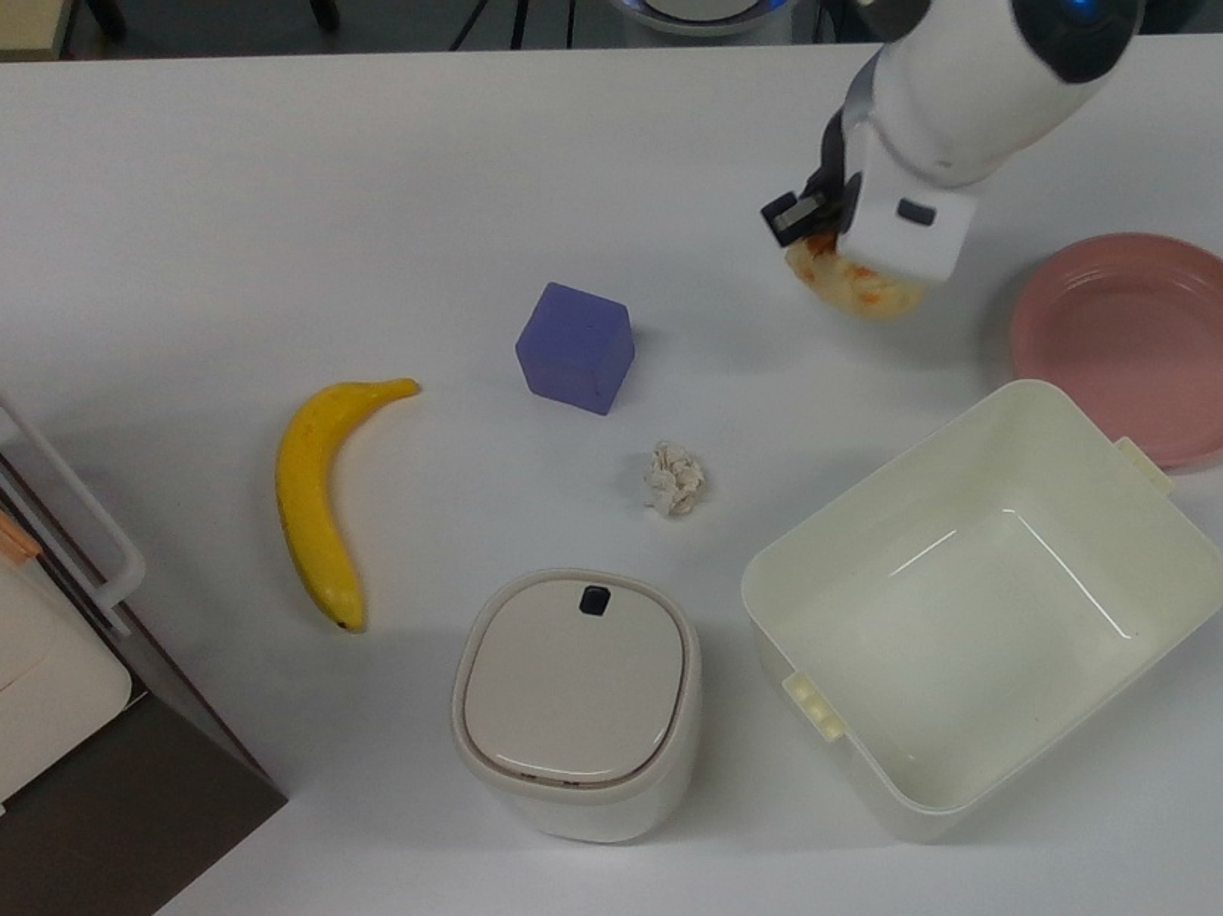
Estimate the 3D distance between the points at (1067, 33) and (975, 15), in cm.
4.1
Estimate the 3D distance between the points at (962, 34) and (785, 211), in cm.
23.2
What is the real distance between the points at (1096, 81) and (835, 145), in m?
0.193
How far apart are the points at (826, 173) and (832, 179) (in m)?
0.006
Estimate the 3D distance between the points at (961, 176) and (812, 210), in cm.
14.3
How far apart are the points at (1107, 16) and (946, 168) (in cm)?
12.4
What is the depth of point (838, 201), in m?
0.779
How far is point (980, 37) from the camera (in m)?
0.581
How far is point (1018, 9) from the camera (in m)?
0.565
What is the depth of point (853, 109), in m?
0.705
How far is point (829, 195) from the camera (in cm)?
78.1
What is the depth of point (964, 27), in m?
0.587
